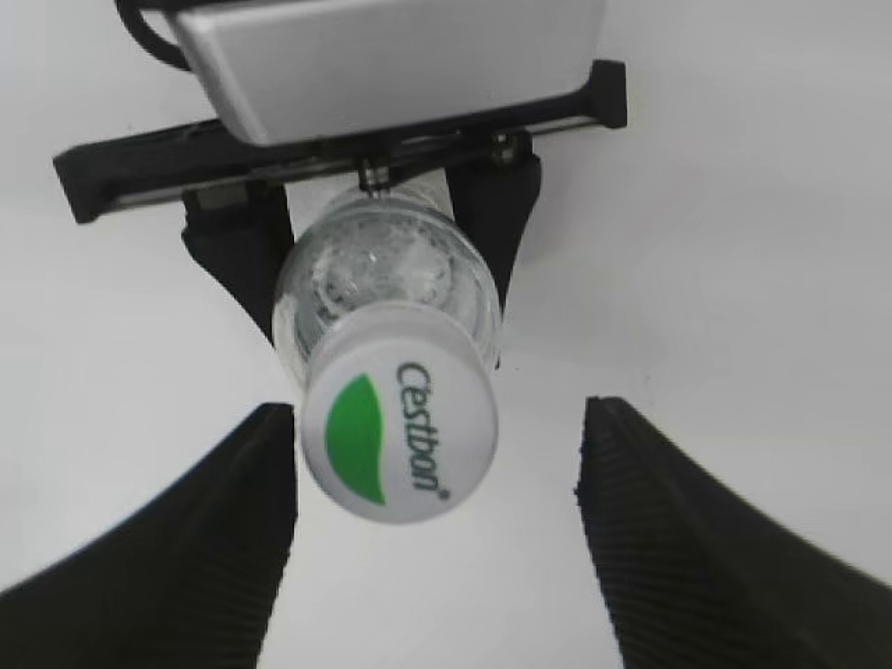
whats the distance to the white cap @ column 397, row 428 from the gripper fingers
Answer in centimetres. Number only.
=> 1.8
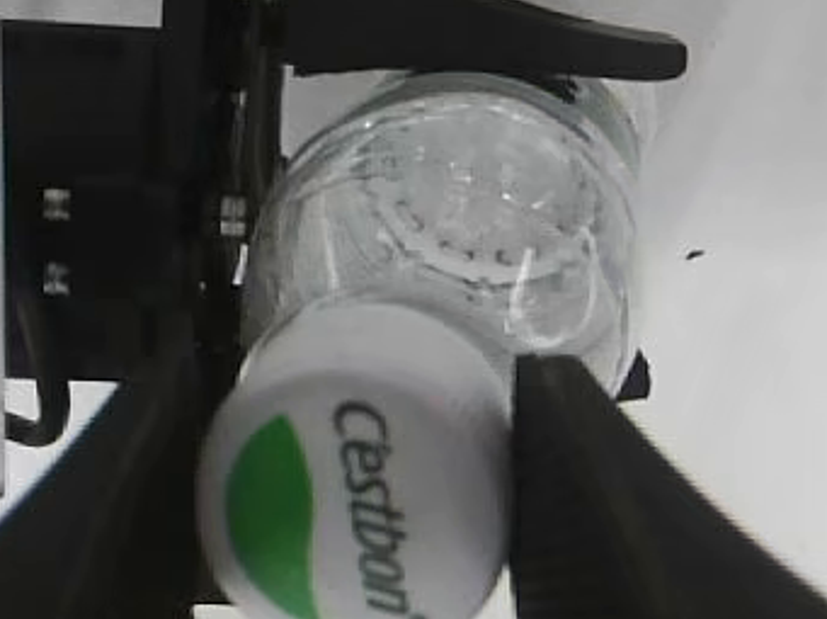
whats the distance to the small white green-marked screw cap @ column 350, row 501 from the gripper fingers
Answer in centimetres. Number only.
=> 1.6
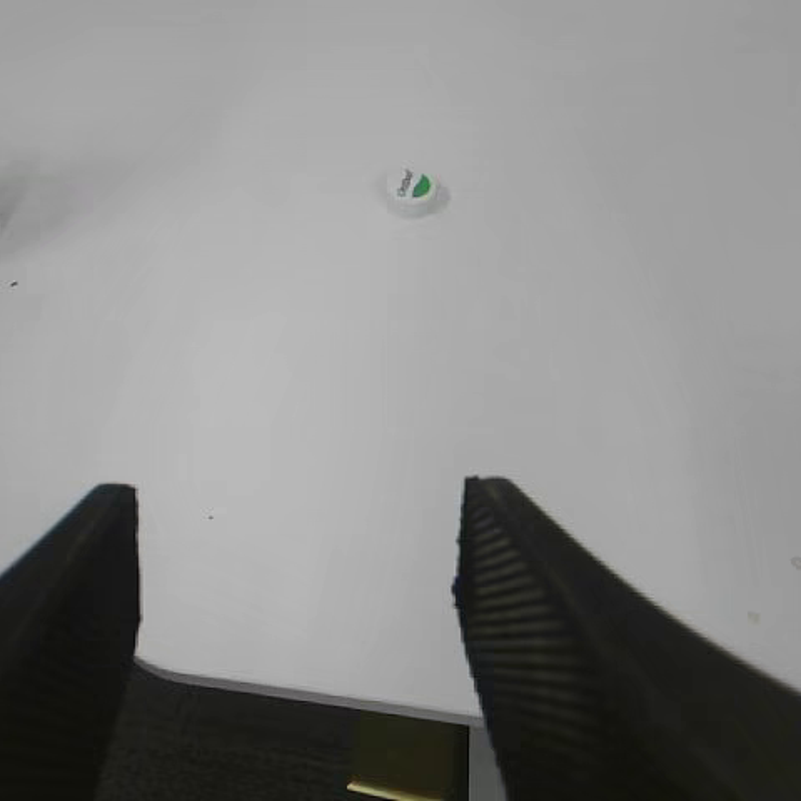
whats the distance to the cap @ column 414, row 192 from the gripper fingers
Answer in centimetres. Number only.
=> 39.9
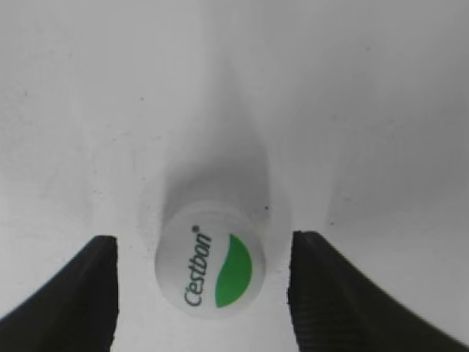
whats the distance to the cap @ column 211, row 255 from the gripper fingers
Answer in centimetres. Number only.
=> 0.4
